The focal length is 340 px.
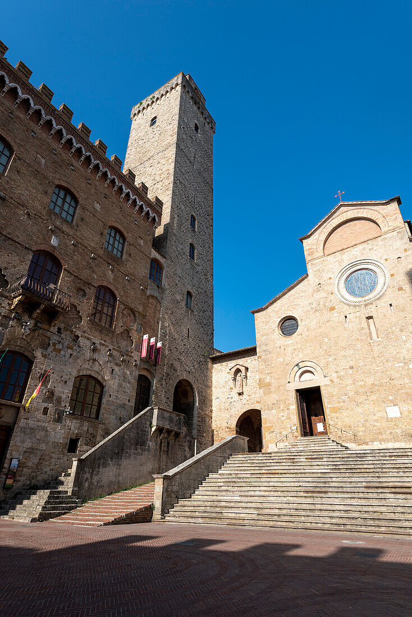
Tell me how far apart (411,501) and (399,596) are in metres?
6.26

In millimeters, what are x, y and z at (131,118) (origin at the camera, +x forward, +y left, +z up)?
(31609, 6980, 17832)

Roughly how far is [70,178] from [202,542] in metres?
15.9

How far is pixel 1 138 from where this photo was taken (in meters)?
13.6

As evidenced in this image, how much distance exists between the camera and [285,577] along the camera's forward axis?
4453 mm

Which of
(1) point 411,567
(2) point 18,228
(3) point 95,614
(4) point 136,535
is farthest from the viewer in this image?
(2) point 18,228

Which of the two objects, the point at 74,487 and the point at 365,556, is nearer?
the point at 365,556

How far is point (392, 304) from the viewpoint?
672 inches

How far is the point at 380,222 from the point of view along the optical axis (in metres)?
19.0

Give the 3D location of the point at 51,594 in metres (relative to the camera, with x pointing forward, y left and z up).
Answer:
(3.70, 1.69, -3.15)

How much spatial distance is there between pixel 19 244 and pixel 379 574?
555 inches

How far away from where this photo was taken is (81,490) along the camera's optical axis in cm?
1162

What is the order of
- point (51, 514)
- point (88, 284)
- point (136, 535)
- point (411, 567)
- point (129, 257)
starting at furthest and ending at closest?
1. point (129, 257)
2. point (88, 284)
3. point (51, 514)
4. point (136, 535)
5. point (411, 567)

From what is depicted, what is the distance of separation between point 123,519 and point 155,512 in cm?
126

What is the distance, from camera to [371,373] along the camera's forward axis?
16.5 meters

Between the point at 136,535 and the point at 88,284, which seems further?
the point at 88,284

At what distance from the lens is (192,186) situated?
2708cm

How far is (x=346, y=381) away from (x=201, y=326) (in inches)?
416

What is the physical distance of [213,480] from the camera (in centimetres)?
1309

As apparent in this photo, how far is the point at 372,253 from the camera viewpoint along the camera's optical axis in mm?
18672

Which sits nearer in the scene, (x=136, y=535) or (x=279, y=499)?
(x=136, y=535)

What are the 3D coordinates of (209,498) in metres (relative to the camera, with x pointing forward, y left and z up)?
(11.39, -0.10, -6.43)

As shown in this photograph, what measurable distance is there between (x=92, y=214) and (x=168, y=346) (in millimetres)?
8507
